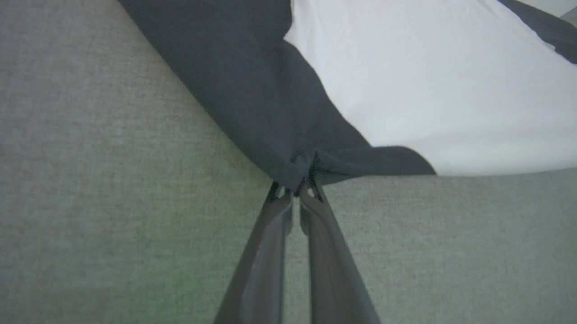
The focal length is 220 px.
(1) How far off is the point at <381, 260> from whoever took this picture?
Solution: approx. 14.1 cm
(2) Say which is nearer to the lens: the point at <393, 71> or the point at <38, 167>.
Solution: the point at <38, 167>
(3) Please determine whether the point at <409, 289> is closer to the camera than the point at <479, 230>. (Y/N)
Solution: Y
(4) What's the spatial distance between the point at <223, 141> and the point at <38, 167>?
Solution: approx. 9.4 cm
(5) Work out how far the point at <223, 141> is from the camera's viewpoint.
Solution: approx. 13.4 cm
